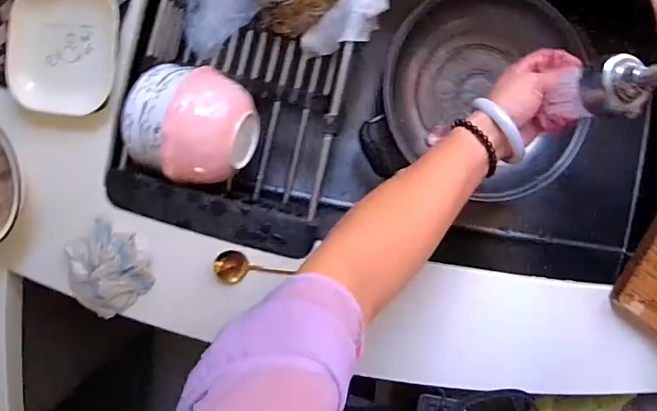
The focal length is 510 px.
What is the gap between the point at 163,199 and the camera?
49.9cm

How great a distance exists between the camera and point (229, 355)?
0.922ft

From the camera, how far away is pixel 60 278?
0.512 m

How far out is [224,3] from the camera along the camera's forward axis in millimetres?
519

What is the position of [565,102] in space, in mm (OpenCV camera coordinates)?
(236, -93, 458)

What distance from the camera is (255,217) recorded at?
493 millimetres

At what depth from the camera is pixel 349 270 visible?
338mm

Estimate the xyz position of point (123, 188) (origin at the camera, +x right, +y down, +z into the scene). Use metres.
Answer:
(-0.213, -0.011, 0.502)

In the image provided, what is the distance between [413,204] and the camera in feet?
1.248

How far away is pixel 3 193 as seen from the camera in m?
0.476

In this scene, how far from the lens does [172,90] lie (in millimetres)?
466

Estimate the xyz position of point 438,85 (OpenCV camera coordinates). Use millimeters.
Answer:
(151, -162, 674)
